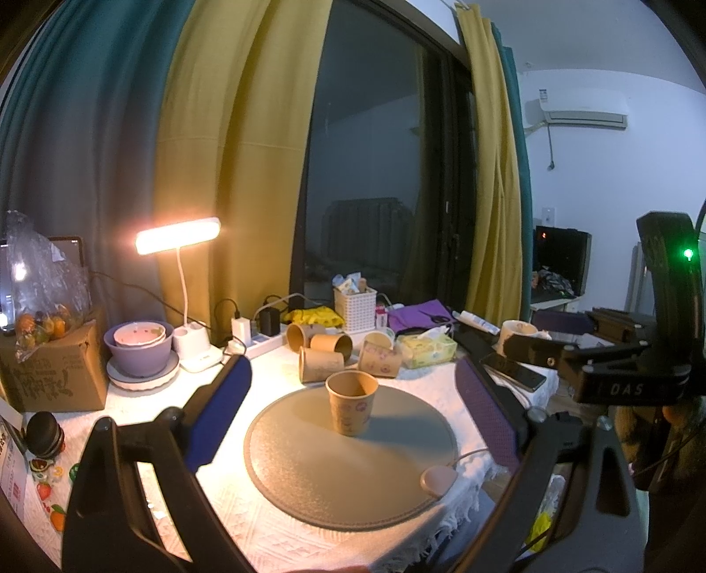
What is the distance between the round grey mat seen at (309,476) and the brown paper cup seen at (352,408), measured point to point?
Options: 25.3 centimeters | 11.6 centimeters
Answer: 11.6 centimeters
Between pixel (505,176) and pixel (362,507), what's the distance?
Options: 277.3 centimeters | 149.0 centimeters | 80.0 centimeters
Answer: 149.0 centimeters
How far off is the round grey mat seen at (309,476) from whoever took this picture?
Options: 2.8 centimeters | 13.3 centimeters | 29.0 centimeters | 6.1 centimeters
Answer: 29.0 centimeters
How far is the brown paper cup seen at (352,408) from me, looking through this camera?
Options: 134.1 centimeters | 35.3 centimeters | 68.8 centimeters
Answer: 35.3 centimeters
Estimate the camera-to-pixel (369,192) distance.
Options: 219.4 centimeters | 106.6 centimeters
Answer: 106.6 centimeters
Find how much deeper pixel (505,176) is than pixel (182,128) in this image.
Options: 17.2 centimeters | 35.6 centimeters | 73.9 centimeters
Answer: 73.9 centimeters
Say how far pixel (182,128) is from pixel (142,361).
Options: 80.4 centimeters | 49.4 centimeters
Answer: 49.4 centimeters
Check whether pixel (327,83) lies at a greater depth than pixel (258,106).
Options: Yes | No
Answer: Yes
